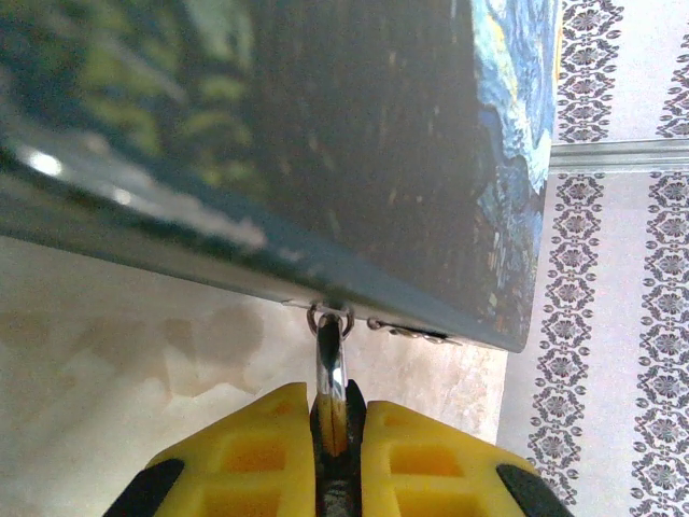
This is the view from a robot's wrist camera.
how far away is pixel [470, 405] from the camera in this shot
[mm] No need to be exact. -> 430
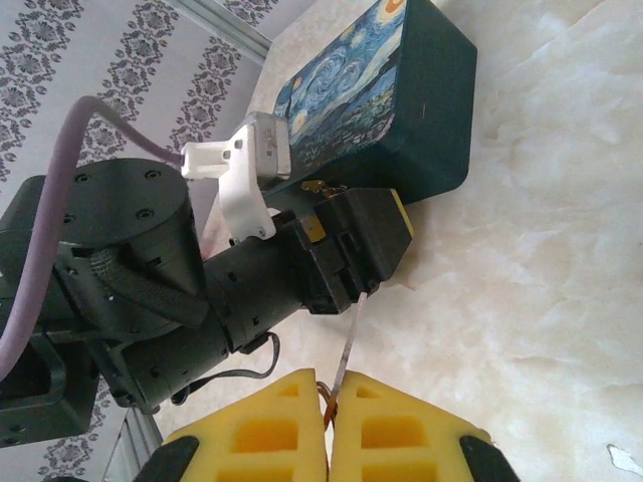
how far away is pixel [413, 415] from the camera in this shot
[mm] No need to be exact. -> 71
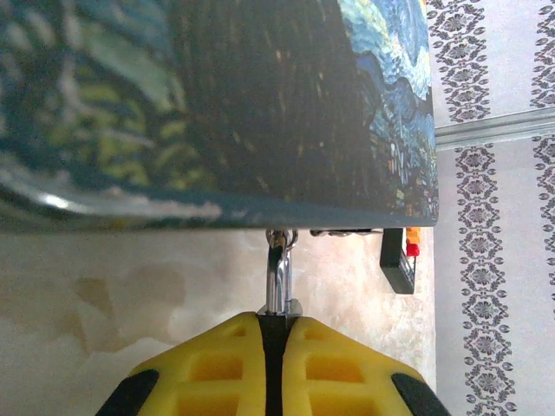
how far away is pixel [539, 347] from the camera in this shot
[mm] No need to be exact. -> 548
